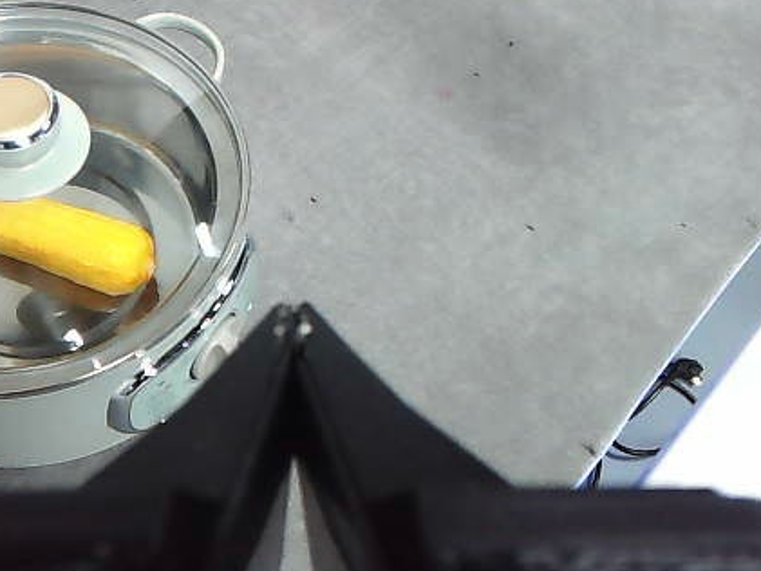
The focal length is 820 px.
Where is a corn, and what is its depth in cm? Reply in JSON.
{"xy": [46, 241], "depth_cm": 48.3}
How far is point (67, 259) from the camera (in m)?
0.483
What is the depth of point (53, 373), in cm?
38.3
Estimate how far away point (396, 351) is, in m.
0.551
